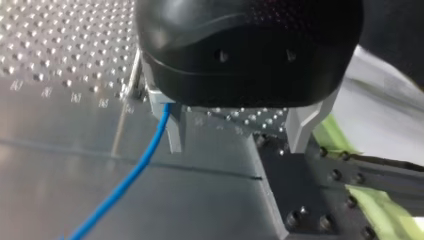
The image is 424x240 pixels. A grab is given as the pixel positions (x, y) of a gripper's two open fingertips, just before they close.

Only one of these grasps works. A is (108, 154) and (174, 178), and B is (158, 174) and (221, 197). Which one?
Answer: A

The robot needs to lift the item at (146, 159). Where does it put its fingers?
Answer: [[109, 203], [164, 146]]

